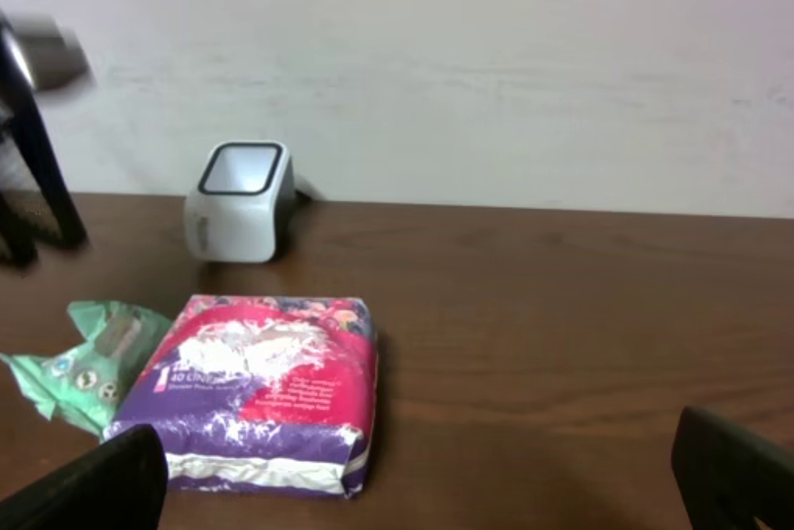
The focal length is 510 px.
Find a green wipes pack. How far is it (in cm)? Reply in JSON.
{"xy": [75, 384], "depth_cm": 28.9}
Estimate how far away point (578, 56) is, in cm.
51.1
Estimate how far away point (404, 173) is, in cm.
59.7
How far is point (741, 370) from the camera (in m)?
0.36
